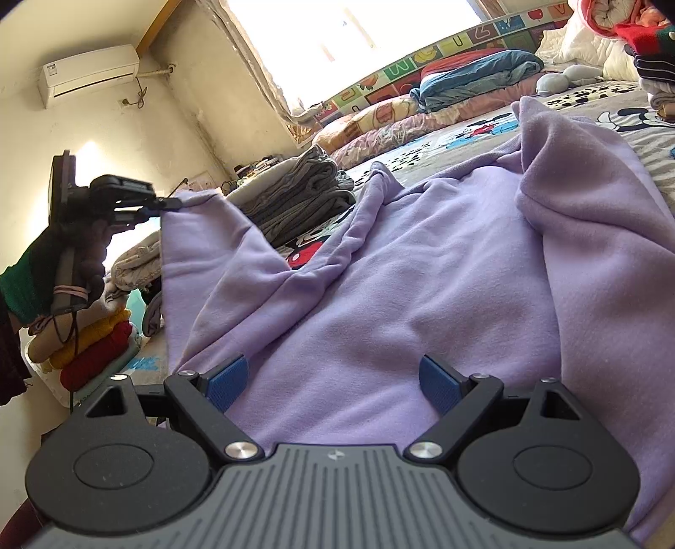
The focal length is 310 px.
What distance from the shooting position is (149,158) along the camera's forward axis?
5.775 feet

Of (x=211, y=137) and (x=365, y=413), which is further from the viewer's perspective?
(x=211, y=137)

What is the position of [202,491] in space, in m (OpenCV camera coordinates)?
(-0.023, 0.036, 0.042)

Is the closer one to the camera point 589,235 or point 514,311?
point 589,235

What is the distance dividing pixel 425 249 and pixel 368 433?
15.8cm

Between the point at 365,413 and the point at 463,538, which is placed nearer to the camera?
the point at 463,538

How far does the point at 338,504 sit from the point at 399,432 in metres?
0.083

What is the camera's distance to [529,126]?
0.129m

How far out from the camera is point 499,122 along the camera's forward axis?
63.1 centimetres

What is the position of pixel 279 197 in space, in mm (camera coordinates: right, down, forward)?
(-108, -171, 595)

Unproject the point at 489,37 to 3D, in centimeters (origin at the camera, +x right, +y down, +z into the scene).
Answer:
(77.4, -122.8, 105.5)

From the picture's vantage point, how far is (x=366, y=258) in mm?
270

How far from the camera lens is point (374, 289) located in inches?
8.69

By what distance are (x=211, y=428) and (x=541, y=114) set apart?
0.195m

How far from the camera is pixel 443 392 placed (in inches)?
4.18

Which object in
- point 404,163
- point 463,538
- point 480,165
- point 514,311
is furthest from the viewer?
point 404,163

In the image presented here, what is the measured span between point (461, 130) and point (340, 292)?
0.798 meters

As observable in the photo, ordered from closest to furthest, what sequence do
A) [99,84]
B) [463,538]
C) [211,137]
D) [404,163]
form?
1. [463,538]
2. [404,163]
3. [99,84]
4. [211,137]

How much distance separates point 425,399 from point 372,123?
1395mm

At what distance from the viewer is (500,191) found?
25.1 cm

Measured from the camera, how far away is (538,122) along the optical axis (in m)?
0.123

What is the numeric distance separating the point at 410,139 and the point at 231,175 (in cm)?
160.4

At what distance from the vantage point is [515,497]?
0.126 ft
